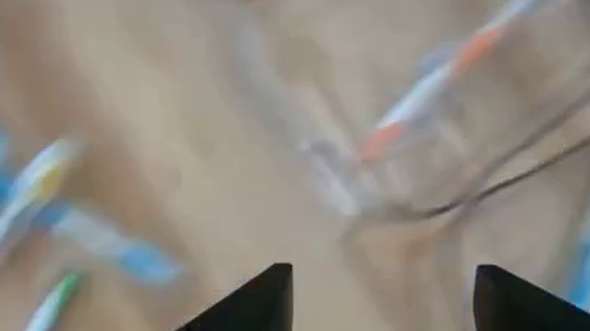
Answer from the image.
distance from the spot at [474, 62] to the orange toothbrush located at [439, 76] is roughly 0.025 m
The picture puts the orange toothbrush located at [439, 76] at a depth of 0.313 m.
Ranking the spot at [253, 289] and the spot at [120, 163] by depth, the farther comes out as the spot at [120, 163].
